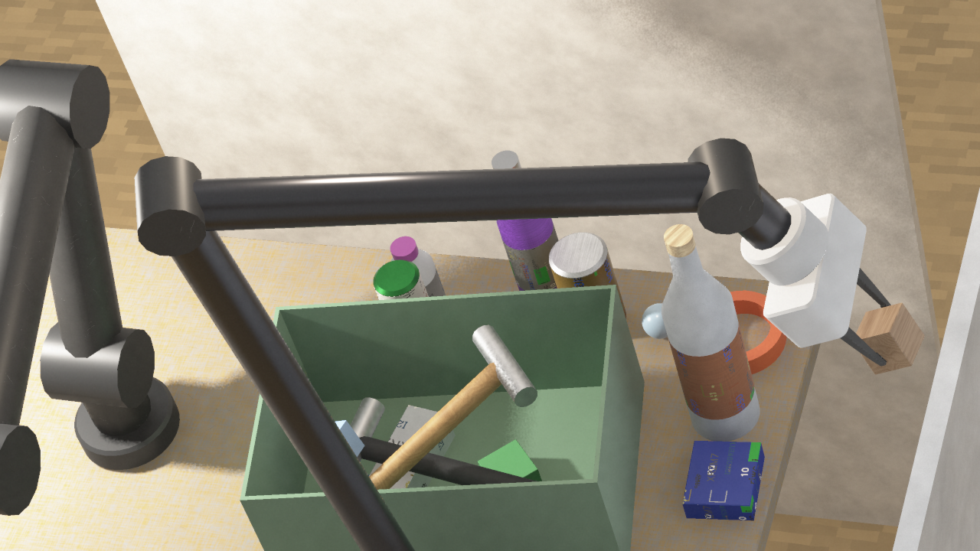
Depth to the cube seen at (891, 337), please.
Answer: 9.0ft
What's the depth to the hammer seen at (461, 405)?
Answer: 10.4ft
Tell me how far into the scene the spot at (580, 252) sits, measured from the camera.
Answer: 10.8ft
